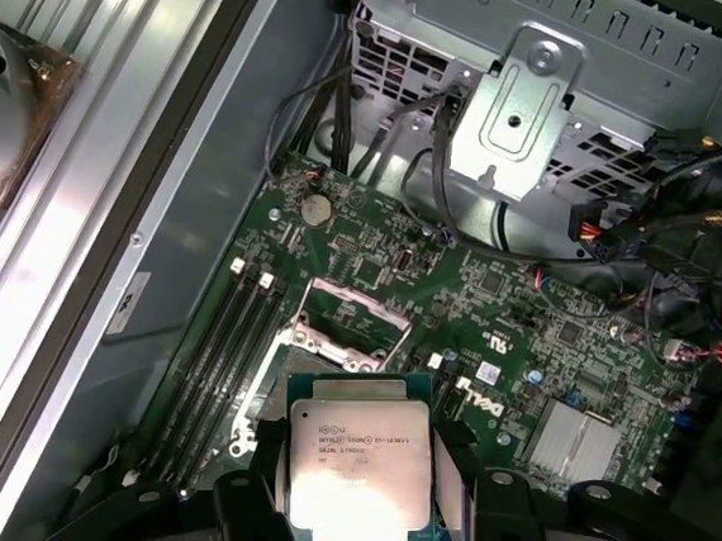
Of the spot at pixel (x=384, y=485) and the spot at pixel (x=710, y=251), the spot at pixel (x=384, y=485) is higher.
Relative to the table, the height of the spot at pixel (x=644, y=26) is 88 mm.
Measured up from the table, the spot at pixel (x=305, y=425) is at 186 mm.
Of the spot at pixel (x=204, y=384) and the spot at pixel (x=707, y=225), the spot at pixel (x=204, y=384) is lower.
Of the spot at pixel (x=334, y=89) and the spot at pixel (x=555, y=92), the spot at pixel (x=555, y=92) is higher.
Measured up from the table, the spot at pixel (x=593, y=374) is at 0 mm.
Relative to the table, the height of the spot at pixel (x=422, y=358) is 19 mm.
